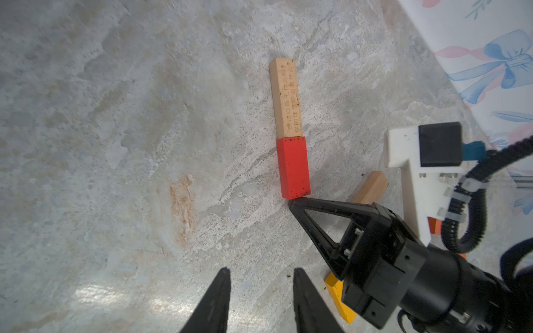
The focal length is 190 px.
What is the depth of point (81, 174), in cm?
13.1
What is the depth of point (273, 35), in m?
0.198
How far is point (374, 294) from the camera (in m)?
0.130
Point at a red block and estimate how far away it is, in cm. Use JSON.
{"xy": [293, 168], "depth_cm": 19.1}
